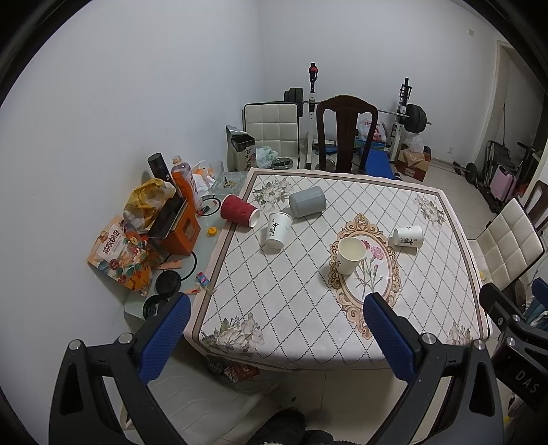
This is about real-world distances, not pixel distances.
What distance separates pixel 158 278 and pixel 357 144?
7.153 ft

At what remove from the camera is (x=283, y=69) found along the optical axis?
1.764 metres

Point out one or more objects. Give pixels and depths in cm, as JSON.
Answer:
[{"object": "cream paper cup", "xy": [349, 255], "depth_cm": 48.7}, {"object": "orange box", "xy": [179, 229], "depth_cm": 56.1}, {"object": "white printed cup", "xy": [407, 236], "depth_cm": 54.9}, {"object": "low side table", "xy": [208, 246], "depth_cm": 64.6}, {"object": "patterned table", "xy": [294, 301], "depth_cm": 50.8}, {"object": "grey cup", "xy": [308, 201], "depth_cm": 64.3}]

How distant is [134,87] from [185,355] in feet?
3.002

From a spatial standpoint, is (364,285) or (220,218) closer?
(364,285)

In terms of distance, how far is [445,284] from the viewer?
480mm

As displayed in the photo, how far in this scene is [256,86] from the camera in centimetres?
158.5

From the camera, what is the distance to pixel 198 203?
0.725 meters

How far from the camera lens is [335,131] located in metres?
2.269

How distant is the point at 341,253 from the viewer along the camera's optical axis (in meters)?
0.492

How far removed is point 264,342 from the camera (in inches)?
17.48

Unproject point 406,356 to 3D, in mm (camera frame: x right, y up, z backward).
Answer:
(54, -51, -63)

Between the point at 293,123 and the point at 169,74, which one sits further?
the point at 293,123

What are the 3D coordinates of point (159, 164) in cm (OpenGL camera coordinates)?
(-37.0, 21.7, -57.6)

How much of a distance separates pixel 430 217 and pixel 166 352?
88.7 centimetres

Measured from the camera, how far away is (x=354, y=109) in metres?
1.137

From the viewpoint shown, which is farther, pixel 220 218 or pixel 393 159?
pixel 393 159

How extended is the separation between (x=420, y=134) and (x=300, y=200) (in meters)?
2.518
